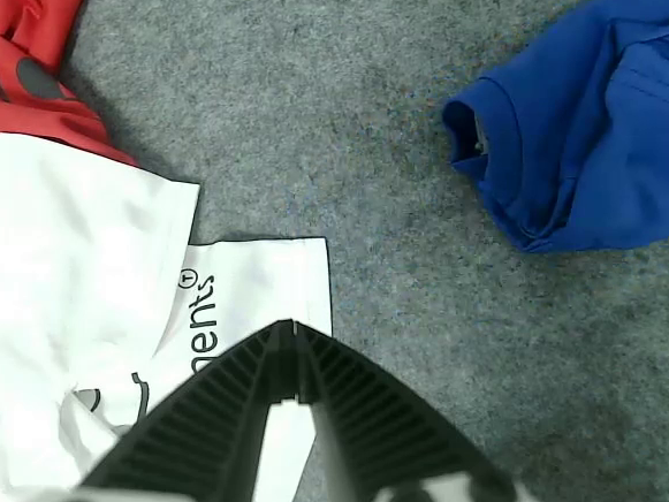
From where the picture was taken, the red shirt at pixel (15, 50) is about 29.1 cm away.
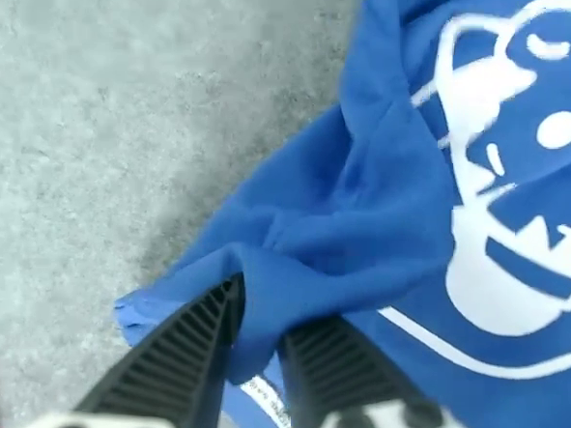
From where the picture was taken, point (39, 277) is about 21.3 cm away.
